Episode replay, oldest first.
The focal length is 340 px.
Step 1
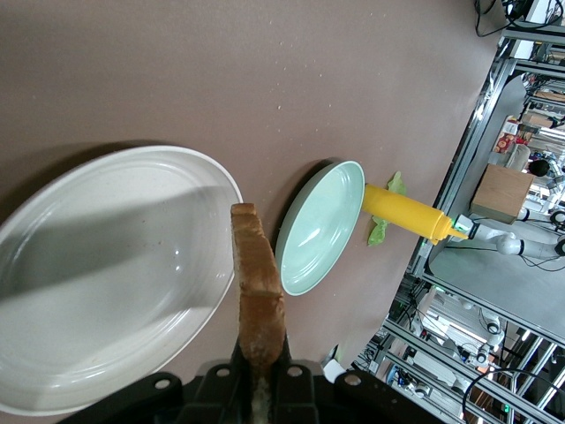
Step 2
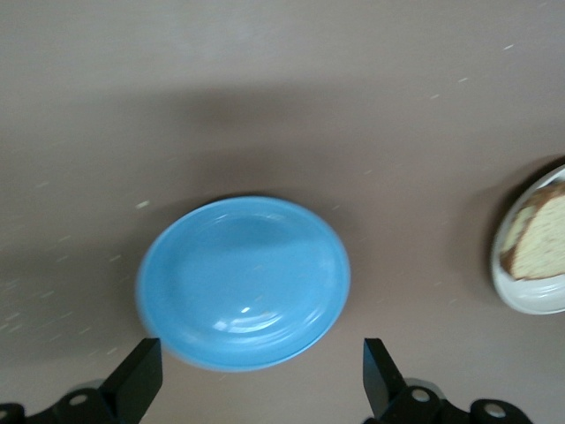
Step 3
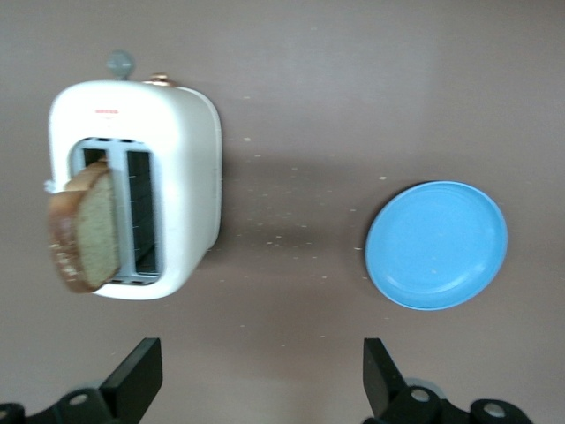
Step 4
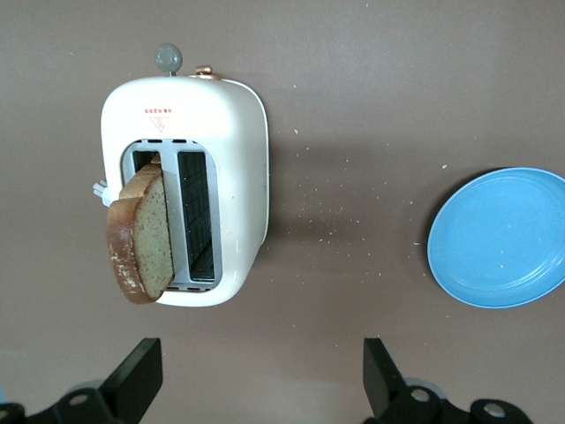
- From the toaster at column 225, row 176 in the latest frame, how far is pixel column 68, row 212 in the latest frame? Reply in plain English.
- Around 34.4 cm.
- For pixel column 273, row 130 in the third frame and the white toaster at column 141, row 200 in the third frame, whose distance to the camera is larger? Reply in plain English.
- Pixel column 273, row 130 in the third frame, I'd say.
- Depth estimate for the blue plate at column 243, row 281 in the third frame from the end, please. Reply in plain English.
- Estimated at 34.9 cm.
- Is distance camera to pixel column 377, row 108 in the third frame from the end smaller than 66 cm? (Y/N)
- Y
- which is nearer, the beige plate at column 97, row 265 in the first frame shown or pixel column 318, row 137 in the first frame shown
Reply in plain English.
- Should be the beige plate at column 97, row 265 in the first frame shown.
